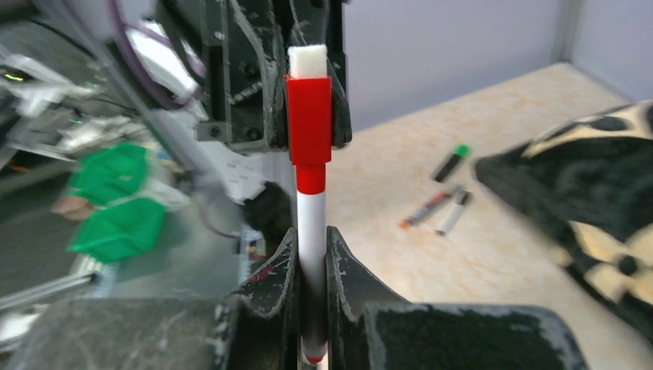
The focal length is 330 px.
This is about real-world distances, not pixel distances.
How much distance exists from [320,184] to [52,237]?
121.68 inches

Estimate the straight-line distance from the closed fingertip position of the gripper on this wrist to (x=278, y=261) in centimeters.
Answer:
4.9

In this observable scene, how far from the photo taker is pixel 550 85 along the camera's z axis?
76.3cm

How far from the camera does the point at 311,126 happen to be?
0.310ft

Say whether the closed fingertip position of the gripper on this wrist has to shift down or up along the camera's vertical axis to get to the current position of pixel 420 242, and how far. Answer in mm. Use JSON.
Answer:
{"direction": "down", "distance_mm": 78}

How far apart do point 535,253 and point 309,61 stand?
55.9 cm

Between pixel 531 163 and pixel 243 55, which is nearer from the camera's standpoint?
pixel 243 55

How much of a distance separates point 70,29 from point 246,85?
717 mm

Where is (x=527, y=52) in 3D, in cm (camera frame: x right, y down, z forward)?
(50.4, -34.0, 82.8)

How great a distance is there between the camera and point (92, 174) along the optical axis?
0.853m

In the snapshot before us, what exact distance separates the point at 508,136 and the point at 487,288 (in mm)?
355

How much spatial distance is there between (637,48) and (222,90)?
2.751 feet

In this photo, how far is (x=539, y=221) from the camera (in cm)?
47.9

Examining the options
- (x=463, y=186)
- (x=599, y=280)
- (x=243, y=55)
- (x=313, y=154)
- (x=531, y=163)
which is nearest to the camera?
(x=313, y=154)

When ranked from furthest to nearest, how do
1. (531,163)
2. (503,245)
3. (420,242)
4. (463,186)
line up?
(463,186) → (420,242) → (503,245) → (531,163)

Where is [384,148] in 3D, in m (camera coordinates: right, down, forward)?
(0.138, -0.093, 0.795)

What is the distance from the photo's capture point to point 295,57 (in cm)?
9.1

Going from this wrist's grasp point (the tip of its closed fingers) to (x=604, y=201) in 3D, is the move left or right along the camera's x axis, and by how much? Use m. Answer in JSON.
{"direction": "right", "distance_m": 0.325}

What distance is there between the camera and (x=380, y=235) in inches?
24.92

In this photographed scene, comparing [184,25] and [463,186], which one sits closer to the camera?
[184,25]

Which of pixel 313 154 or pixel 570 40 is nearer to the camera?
pixel 313 154

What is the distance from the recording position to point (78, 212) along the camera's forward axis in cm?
240.8

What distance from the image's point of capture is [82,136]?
128.9 centimetres

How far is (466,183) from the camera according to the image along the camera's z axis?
65.2 cm

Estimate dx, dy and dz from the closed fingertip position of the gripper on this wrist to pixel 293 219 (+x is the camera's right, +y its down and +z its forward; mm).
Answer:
(-66, 46, 543)

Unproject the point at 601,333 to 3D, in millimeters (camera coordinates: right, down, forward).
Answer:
(353, 188, 424)

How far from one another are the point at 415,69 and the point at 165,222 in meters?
0.740
